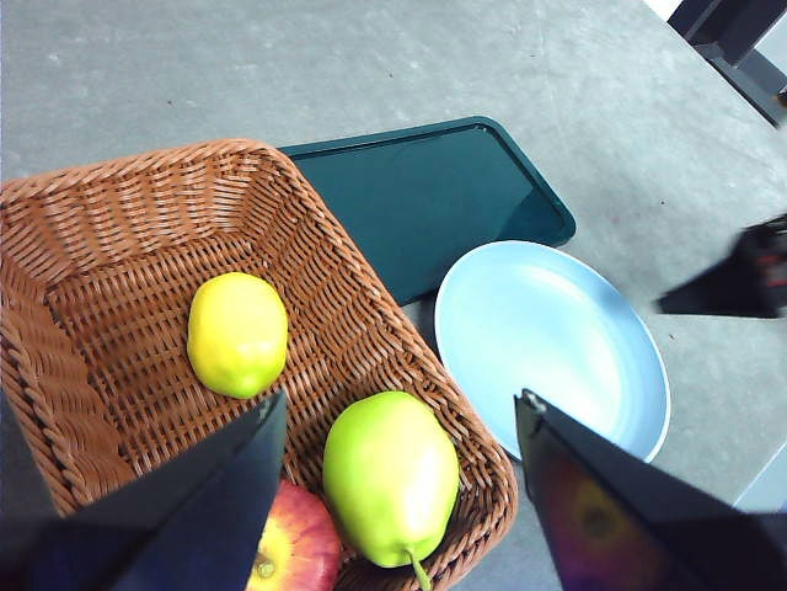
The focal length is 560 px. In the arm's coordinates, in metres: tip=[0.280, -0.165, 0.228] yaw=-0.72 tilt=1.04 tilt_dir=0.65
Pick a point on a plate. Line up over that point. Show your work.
Plate: pixel (525, 317)
Spot straight below the gripper: (274, 585)
Error right in the picture: about 0.178 m
Error up in the picture: about 0.208 m
Picture right, in the arm's axes = (cos(yaw), sin(yaw)) = (cos(-0.72), sin(-0.72)) = (0.752, -0.659)
Picture up, in the arm's axes = (-sin(yaw), cos(yaw)) = (0.659, 0.752)
Move = error right * picture right + error up * picture up = 0.178 * (0.752, -0.659) + 0.208 * (0.659, 0.752) = (0.271, 0.039) m
Target = tip + move = (0.280, -0.165) + (0.271, 0.039) = (0.551, -0.126) m
Distance to move = sqrt(0.271^2 + 0.039^2) = 0.274 m
Already lined up (within 0.02 m)? 0.274 >= 0.02, so no
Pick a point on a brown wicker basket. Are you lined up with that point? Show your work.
Brown wicker basket: pixel (111, 245)
Spot straight below the gripper: (274, 585)
Error right in the picture: about -0.129 m
Error up in the picture: about 0.178 m
Picture right, in the arm's axes = (cos(yaw), sin(yaw)) = (cos(-0.72), sin(-0.72)) = (0.752, -0.659)
Picture up, in the arm's axes = (-sin(yaw), cos(yaw)) = (0.659, 0.752)
Move = error right * picture right + error up * picture up = -0.129 * (0.752, -0.659) + 0.178 * (0.659, 0.752) = (0.020, 0.219) m
Target = tip + move = (0.280, -0.165) + (0.020, 0.219) = (0.300, 0.054) m
Distance to move = sqrt(0.020^2 + 0.219^2) = 0.220 m
Lined up (within 0.02 m)? 0.220 >= 0.02, so no
